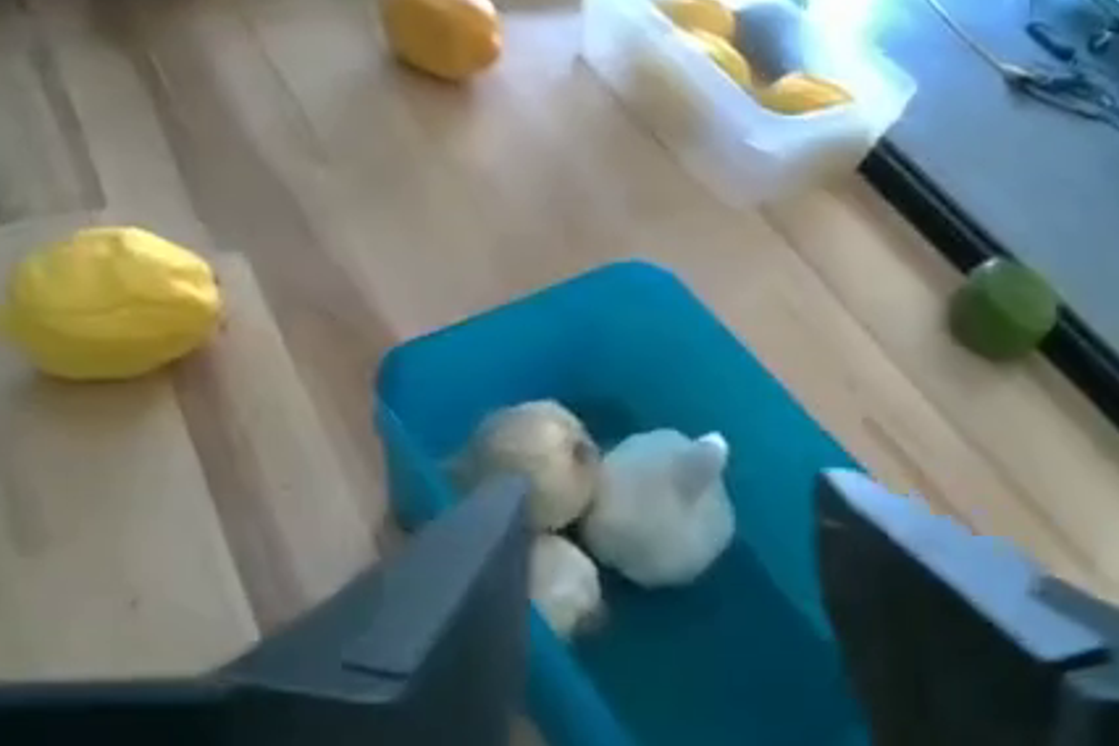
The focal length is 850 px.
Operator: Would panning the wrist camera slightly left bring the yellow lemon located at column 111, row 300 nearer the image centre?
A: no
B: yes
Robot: B
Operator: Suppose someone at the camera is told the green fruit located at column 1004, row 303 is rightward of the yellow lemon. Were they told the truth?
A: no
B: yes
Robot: B
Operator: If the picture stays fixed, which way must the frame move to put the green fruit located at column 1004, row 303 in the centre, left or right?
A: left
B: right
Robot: B
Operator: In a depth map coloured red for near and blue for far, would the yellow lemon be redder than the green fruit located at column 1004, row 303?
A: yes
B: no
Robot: A
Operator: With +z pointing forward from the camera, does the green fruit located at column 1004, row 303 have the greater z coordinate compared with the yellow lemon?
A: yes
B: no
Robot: A
